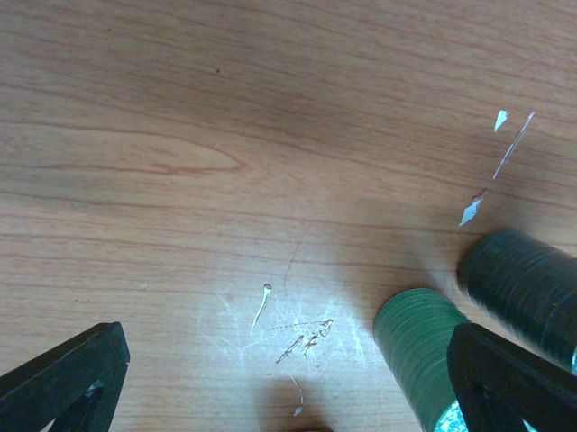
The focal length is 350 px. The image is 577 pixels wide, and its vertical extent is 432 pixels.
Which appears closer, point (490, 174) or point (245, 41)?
point (245, 41)

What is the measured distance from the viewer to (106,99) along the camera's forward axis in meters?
0.116

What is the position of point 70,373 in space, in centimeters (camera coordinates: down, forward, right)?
(3.2, 7.1, -4.4)

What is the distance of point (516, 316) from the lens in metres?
0.126

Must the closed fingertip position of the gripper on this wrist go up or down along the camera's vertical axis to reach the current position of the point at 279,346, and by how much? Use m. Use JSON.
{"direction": "down", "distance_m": 0.022}

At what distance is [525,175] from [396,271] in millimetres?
68

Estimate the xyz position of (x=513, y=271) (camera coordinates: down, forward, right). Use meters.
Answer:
(0.020, 0.132, 0.086)

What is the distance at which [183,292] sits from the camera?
0.139 m

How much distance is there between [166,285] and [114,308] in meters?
0.022

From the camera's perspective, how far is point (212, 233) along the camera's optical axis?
13.4 centimetres

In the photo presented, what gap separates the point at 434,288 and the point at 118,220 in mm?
135

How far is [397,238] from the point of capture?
0.148m

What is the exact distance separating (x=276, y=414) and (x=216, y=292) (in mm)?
70

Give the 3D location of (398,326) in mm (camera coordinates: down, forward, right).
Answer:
(44, 141, 46)

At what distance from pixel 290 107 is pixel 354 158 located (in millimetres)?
31

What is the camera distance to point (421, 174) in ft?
0.463

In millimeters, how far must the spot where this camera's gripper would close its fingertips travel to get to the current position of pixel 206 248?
56

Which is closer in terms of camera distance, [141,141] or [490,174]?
[141,141]

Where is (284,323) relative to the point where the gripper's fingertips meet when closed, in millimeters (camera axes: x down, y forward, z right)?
(11, 55, -1)

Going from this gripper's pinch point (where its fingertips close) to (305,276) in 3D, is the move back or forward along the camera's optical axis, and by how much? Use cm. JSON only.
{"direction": "forward", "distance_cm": 5.1}

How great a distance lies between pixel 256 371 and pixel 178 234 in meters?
0.071

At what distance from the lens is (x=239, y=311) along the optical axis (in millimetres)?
146

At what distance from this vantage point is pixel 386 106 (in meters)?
0.131

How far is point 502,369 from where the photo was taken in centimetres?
7.2
